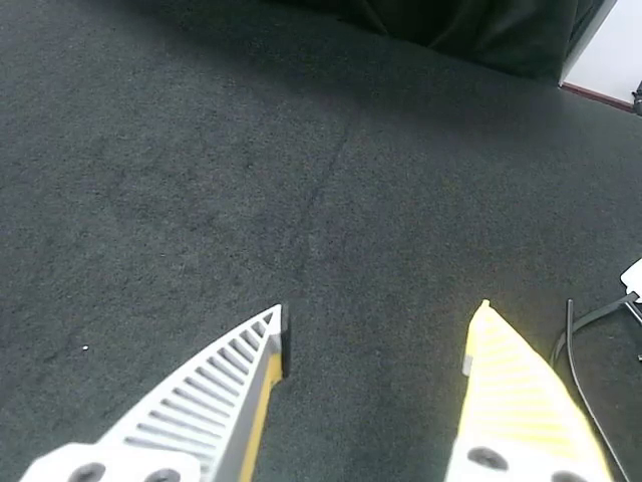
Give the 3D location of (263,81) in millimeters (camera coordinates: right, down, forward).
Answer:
(-35, -116, 341)

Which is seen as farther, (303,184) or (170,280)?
(303,184)

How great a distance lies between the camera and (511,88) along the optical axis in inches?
14.80

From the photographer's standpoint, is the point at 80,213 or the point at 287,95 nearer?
the point at 80,213

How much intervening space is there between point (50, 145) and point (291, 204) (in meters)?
0.153

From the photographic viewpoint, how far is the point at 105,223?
0.855 ft

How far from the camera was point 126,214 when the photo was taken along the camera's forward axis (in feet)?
0.872

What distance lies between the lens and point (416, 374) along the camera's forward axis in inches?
9.45

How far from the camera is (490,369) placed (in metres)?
0.101

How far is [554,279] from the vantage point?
0.930 ft

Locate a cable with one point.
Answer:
[570, 347]

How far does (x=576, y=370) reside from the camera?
0.254 meters

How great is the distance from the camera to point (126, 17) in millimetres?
357

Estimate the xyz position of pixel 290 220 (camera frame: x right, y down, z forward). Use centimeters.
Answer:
(-1.2, -1.0, 27.9)

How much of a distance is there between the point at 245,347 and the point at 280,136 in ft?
0.755

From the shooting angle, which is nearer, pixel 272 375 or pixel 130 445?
pixel 130 445

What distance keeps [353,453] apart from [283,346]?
12.7cm

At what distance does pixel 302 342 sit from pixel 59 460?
0.174 m
